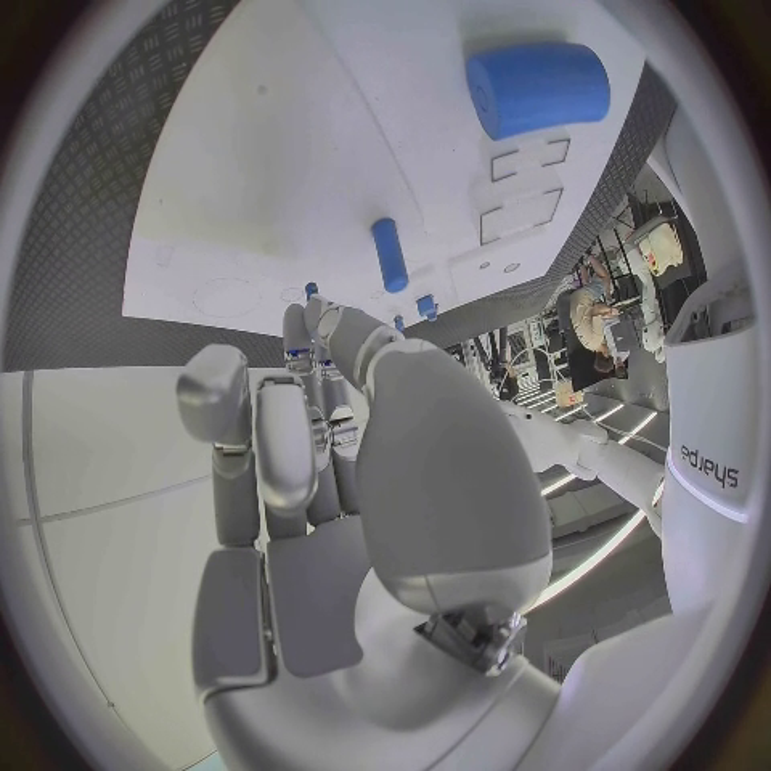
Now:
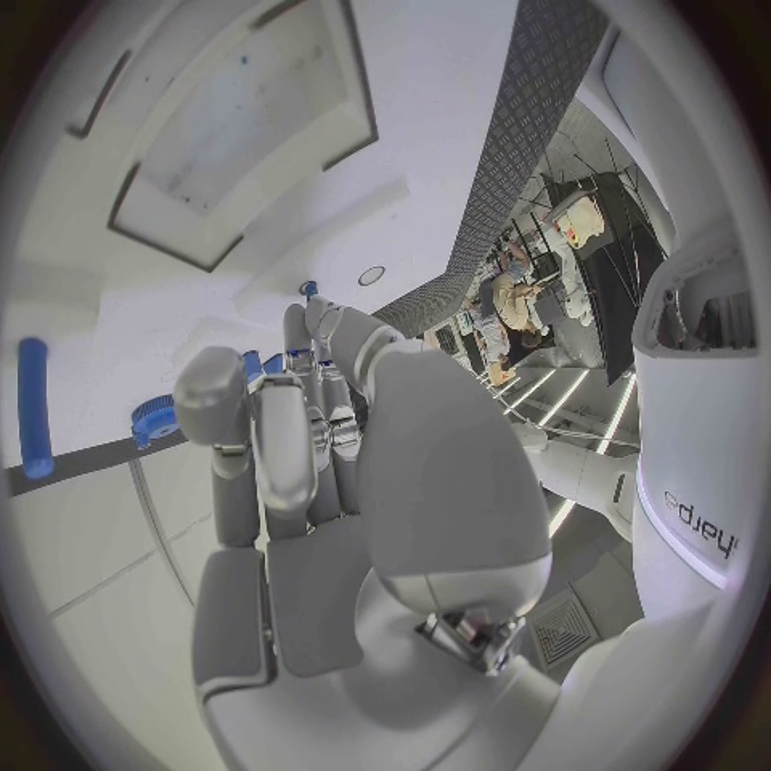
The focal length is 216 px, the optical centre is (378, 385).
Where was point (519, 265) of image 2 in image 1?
[600, 283]
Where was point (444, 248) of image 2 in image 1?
[555, 247]
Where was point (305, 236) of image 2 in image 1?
[502, 217]
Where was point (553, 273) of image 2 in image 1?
[633, 298]
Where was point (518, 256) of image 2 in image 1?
[599, 272]
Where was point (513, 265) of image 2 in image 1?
[593, 282]
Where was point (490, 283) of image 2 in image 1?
[569, 296]
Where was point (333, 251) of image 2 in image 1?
[506, 230]
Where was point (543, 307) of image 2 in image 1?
[619, 332]
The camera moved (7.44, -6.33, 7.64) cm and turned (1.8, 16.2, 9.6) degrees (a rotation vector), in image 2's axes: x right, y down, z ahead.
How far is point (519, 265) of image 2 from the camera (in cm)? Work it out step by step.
Same point in image 1: (600, 283)
Lens distortion: too large to triangulate
Depth by eye ~ 170.3 cm
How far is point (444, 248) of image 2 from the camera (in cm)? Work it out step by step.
Same point in image 1: (555, 247)
Lens distortion: too large to triangulate
Depth by eye ~ 17.9 cm
